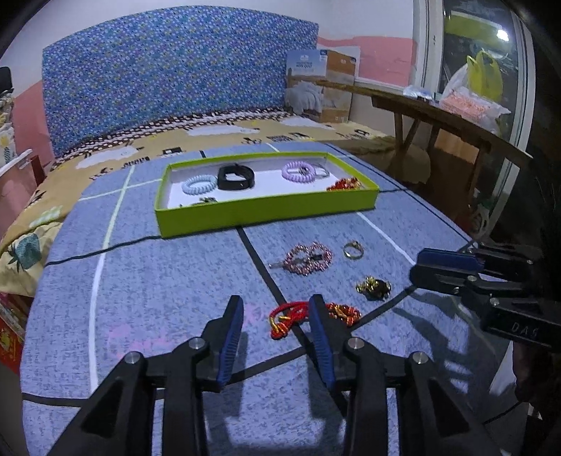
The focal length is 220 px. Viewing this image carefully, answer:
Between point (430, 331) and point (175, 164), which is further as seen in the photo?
point (175, 164)

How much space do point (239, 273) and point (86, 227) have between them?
23.4cm

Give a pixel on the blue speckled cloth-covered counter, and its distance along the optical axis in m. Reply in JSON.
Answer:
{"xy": [152, 291], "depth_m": 0.156}

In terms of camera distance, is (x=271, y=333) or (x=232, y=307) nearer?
(x=232, y=307)

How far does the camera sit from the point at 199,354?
0.067 m

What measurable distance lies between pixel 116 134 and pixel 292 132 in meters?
1.038

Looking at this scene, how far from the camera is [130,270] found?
170 millimetres

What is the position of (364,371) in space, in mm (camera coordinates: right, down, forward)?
(28, 47, 58)

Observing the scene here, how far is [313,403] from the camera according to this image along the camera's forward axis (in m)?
0.098

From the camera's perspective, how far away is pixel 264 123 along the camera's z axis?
113.0 cm

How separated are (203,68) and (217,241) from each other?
4.622 ft

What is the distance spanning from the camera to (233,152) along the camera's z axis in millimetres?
441

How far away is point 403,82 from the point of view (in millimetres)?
1018

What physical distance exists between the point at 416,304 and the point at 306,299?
0.104 meters

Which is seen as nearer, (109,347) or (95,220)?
(109,347)

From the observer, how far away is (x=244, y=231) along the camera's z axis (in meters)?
0.229

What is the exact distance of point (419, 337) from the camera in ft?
0.443

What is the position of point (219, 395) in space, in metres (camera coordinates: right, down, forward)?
(-0.035, 0.097, 0.099)
